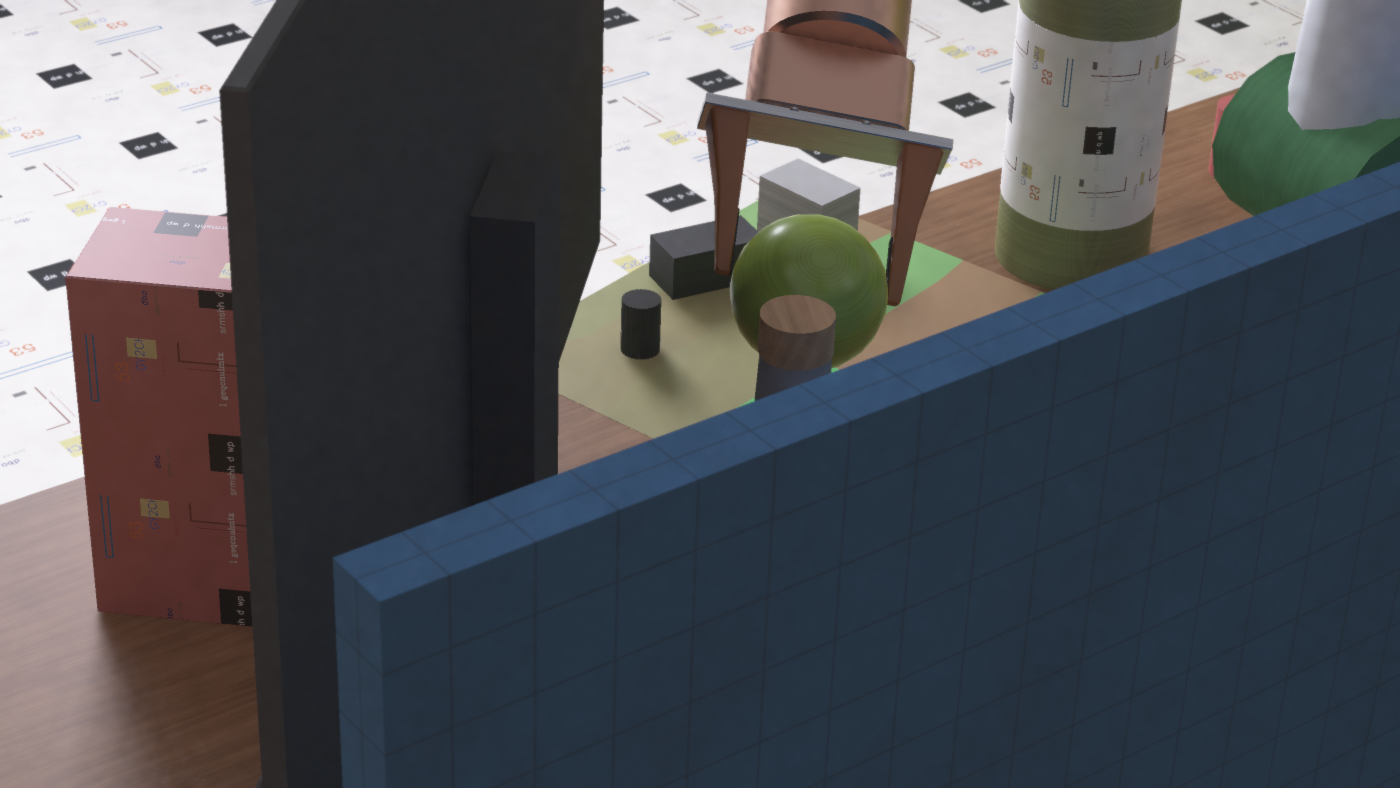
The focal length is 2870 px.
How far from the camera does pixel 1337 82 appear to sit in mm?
1375

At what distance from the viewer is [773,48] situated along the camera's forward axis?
4.373 ft

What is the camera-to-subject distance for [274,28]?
2.596 ft

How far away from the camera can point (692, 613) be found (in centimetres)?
68.9

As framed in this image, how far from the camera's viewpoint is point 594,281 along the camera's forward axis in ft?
11.32

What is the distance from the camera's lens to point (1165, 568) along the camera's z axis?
0.80 meters

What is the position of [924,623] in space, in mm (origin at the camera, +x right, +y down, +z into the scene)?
(58, 60, 747)

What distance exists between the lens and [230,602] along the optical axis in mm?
1323

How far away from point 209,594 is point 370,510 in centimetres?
37.7

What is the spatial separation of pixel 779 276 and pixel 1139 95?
0.38 meters

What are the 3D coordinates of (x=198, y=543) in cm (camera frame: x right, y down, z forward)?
(-22.8, 6.8, 130.7)

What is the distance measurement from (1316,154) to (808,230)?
0.28 metres

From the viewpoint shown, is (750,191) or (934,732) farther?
(750,191)

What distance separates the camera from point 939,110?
3.88 m

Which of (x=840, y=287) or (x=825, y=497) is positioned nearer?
(x=825, y=497)

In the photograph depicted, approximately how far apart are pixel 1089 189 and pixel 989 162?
7.151 feet

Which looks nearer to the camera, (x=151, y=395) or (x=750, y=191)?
(x=151, y=395)
